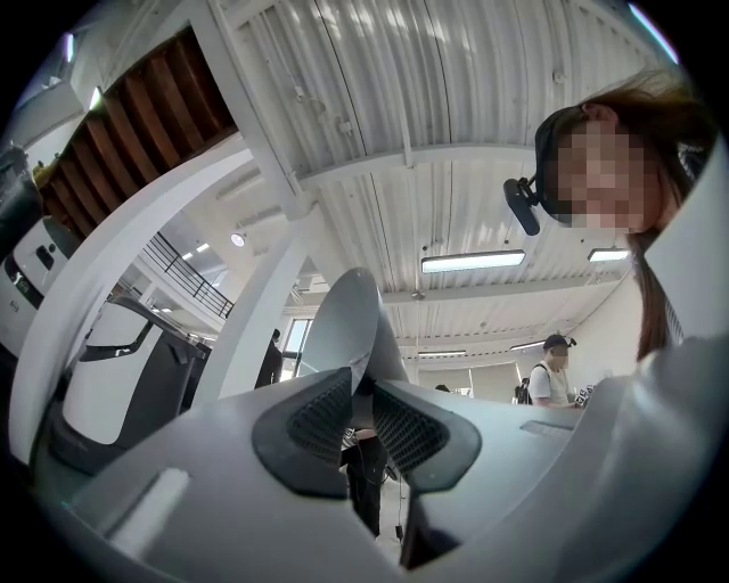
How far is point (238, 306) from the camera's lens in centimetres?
93.9

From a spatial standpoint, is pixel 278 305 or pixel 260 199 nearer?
pixel 278 305

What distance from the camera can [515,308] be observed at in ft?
8.836

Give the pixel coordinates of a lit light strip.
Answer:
(472, 262)

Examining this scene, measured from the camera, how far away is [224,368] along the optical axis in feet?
2.206

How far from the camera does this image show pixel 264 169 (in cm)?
116.6

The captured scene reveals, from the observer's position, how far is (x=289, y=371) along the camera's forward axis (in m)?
6.558

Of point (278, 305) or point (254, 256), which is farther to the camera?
point (254, 256)

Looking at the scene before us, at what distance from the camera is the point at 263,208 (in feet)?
13.691

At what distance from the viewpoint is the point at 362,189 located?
153.4cm

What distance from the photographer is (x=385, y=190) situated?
59.67 inches

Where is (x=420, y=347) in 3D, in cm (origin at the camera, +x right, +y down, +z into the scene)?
(145.2, 146.6, 409.3)

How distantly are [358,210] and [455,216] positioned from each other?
3.391ft

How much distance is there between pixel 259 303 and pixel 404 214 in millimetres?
1567

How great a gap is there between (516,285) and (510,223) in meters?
1.243

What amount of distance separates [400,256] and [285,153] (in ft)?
5.493

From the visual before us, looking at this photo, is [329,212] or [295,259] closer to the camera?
[295,259]

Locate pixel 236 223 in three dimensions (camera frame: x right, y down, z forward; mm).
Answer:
(-4007, -2094, 4534)
